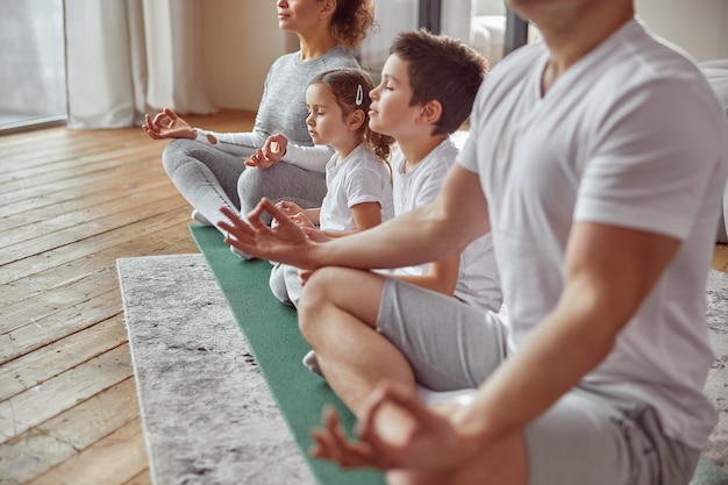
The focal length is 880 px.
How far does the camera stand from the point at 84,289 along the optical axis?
2275mm

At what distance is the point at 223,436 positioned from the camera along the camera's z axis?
149 centimetres

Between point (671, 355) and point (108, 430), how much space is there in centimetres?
98

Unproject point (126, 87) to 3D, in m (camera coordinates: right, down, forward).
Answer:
(-1.27, -0.83, 4.68)

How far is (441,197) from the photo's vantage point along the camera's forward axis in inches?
52.1

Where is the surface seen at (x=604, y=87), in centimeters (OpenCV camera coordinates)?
(27, -18, 100)

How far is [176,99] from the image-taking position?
16.0 ft

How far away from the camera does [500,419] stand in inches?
35.1

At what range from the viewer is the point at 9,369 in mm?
1804

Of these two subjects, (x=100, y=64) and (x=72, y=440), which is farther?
(x=100, y=64)

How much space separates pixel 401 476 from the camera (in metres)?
0.98

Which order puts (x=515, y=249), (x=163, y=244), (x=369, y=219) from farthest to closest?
(x=163, y=244)
(x=369, y=219)
(x=515, y=249)

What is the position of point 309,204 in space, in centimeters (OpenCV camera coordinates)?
(-15, -11, 247)

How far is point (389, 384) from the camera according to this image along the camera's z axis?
2.78 ft

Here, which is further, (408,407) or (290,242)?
(290,242)

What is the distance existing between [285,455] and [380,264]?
13.8 inches

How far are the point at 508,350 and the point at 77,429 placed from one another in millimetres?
791

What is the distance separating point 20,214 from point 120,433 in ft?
5.54

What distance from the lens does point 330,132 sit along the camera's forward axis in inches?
81.3

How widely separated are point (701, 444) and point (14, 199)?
2.71 meters

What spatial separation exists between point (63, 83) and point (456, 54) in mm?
3505

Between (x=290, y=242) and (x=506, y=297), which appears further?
(x=290, y=242)

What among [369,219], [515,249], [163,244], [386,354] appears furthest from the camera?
[163,244]
